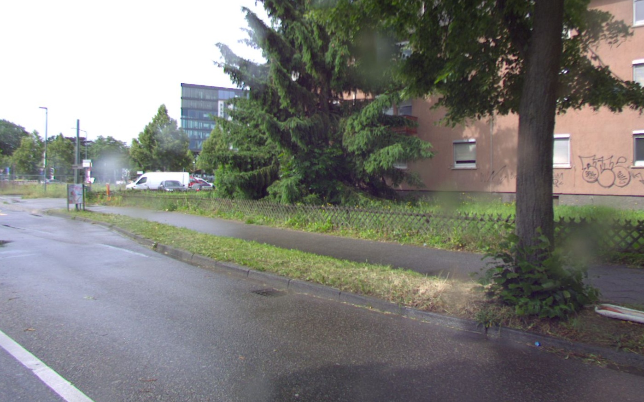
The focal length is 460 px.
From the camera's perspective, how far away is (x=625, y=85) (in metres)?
5.21

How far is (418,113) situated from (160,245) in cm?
1733

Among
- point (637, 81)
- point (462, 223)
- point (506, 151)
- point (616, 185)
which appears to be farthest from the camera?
point (506, 151)

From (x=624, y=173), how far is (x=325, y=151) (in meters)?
12.3

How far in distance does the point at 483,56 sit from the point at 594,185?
16.8 metres

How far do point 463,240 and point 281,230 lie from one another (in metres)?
5.58

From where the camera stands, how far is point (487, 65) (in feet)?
17.8

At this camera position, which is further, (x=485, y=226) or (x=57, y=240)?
(x=57, y=240)

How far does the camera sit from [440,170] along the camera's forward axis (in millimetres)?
23654

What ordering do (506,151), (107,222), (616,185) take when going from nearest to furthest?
(107,222), (616,185), (506,151)

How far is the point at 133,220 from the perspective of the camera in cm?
1764

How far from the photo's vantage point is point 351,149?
676 inches

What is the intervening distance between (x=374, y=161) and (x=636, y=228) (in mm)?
9650

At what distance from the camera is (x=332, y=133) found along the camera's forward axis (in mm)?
18541

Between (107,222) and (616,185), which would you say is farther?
(616,185)

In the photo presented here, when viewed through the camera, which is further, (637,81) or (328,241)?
(328,241)

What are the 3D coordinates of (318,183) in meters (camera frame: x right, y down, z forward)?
(-0.12, -0.67, 18.06)

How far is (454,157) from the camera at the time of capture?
23.2 meters

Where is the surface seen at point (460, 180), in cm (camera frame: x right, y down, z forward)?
(698, -103, 2294)

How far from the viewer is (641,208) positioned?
18.0 meters

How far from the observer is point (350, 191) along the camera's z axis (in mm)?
17469

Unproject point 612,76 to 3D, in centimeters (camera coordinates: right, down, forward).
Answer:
(362, -150, 556)

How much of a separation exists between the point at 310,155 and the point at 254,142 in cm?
322
